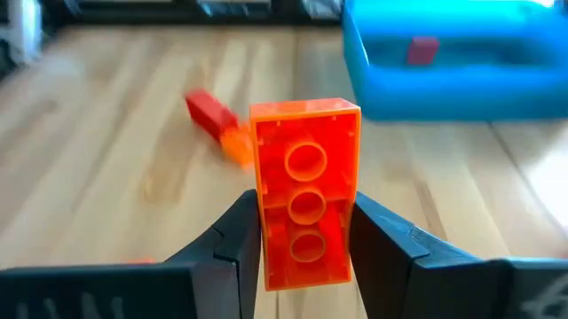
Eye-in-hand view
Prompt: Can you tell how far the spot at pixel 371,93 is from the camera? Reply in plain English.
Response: Seen from the camera, the spot at pixel 371,93 lies at a depth of 11.3 inches.

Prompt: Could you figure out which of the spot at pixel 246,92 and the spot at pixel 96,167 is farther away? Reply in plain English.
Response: In terms of distance to the camera, between the spot at pixel 246,92 and the spot at pixel 96,167 the larger belongs to the spot at pixel 246,92.

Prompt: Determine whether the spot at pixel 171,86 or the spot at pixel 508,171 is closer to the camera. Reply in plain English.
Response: Between the spot at pixel 171,86 and the spot at pixel 508,171, the one more in the foreground is the spot at pixel 508,171.

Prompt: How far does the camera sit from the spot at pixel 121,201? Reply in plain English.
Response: The spot at pixel 121,201 has a depth from the camera of 9.9 inches.

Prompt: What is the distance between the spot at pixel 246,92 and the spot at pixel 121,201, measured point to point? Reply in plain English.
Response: The direct distance between the spot at pixel 246,92 and the spot at pixel 121,201 works out to 7.3 inches.

